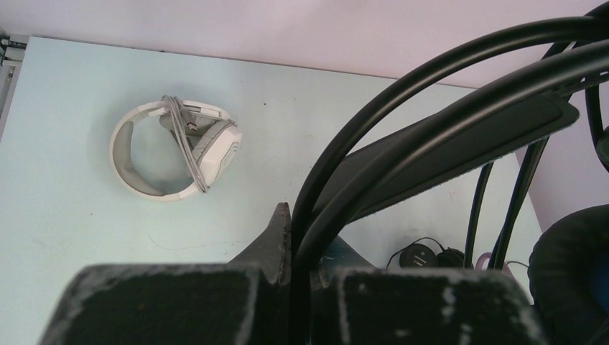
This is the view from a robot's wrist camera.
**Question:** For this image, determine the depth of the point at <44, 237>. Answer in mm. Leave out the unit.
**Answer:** 467

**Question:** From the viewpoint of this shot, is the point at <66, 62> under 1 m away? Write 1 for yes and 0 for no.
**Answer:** 1

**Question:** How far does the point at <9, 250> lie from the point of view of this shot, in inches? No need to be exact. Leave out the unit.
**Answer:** 18

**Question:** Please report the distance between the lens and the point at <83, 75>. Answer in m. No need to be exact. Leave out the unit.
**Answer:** 0.57

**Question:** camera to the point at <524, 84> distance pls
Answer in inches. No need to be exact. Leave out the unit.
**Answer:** 3

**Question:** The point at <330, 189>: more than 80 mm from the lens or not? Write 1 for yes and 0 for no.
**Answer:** 1

